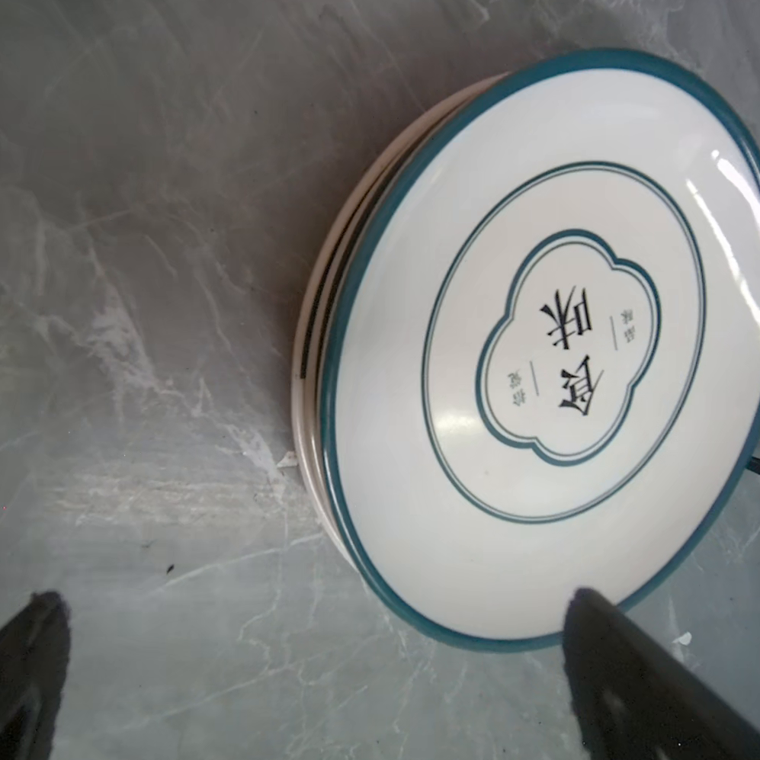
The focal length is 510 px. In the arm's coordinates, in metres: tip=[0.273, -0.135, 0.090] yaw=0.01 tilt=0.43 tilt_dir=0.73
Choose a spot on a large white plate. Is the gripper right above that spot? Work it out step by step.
Large white plate: pixel (558, 335)
Going straight down, the gripper lands at: (233, 448)
Gap right in the image ≈ 0.106 m
Gap up in the image ≈ 0.034 m
Image right, in the arm's axes = (cos(yaw), sin(yaw)) = (cos(0.01), sin(0.01)) = (1.000, 0.010)
Image up, in the arm's axes = (-sin(yaw), cos(yaw)) = (-0.010, 1.000)
Move = gap right × image right + gap up × image up = 0.106 × (1.000, 0.010) + 0.034 × (-0.010, 1.000) = (0.106, 0.035) m
New position = tip + move = (0.273, -0.135) + (0.106, 0.035) = (0.379, -0.100) m
Distance to move = √(0.106² + 0.035²) = 0.112 m
Lined up (within 0.02 m)? 0.112 ≥ 0.02, so no
